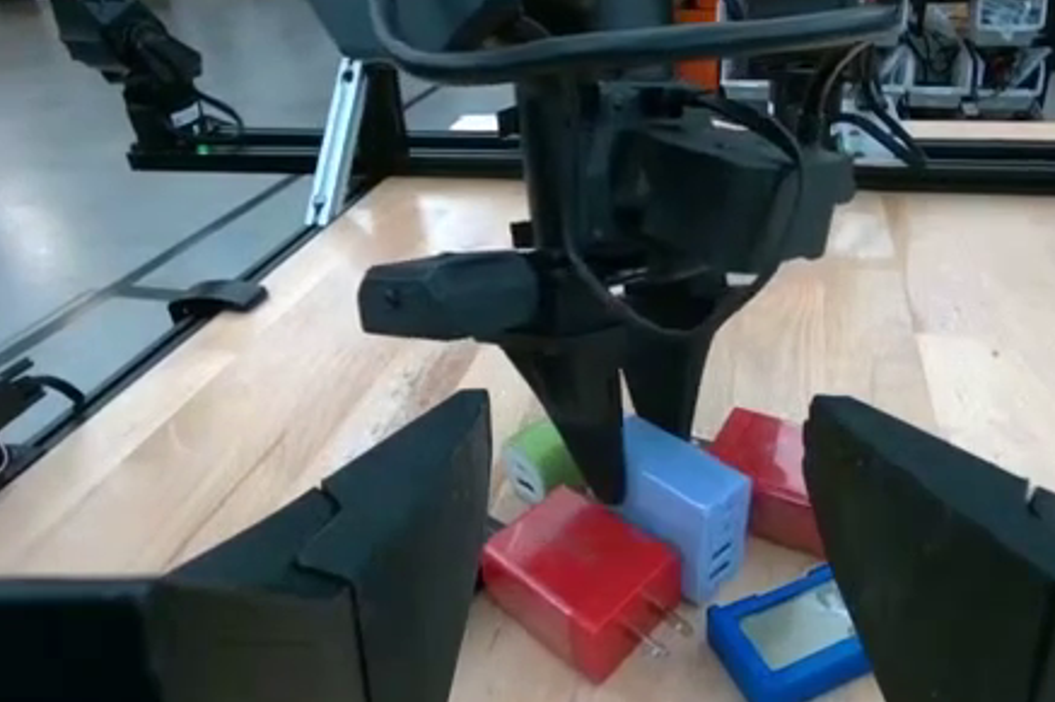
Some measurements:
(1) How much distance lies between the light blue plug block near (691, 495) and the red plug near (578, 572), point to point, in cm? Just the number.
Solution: 5
